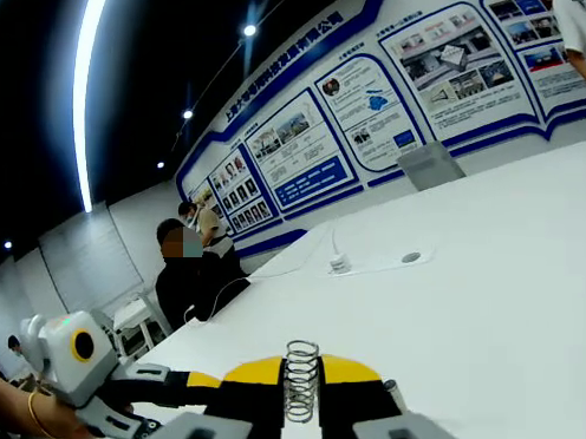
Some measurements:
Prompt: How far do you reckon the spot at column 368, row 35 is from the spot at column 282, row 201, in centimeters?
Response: 214.8 cm.

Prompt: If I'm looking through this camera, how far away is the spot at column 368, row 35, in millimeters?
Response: 1665 mm.

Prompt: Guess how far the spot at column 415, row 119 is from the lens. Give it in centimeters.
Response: 178.5 cm.

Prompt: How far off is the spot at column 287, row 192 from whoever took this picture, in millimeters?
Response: 3010 mm.

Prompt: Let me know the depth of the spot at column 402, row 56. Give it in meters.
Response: 1.587 m.

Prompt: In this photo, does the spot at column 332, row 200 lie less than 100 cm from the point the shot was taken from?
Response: No.

